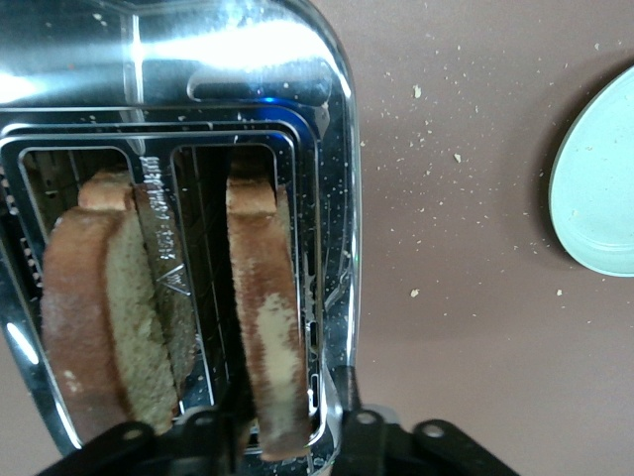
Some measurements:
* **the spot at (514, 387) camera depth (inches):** 17.1
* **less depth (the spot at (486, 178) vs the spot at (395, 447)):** spot at (395, 447)
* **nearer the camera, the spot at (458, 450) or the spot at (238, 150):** spot at (458, 450)
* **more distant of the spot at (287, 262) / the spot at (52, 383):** spot at (52, 383)
